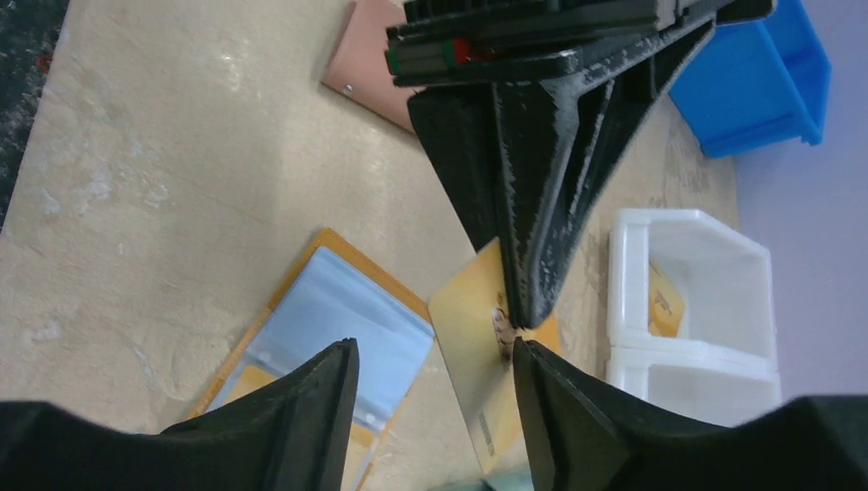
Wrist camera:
<question>If the gripper slid straight sideways into the brown wallet at [356, 77], which side of the brown wallet at [356, 77], as the camera sees it, would not take the hit, left or right?</question>
<answer>Left.</answer>
<question>If you index the photo as a matrix with rows counted from the top, does the brown wallet at [356, 77] sit in a later row than the thin credit card at [468, 307]?</question>
<answer>No.</answer>
